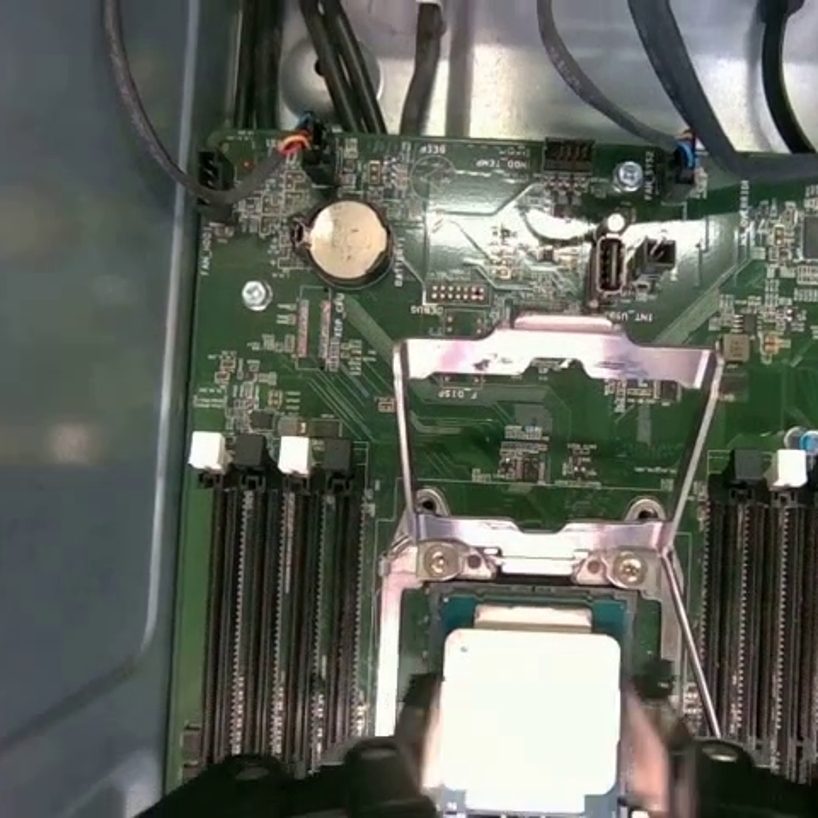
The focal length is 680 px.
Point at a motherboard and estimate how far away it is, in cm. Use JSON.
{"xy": [658, 404], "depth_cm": 17.4}
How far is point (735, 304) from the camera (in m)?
0.175
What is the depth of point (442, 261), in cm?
17.5
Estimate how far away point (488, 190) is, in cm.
17.6
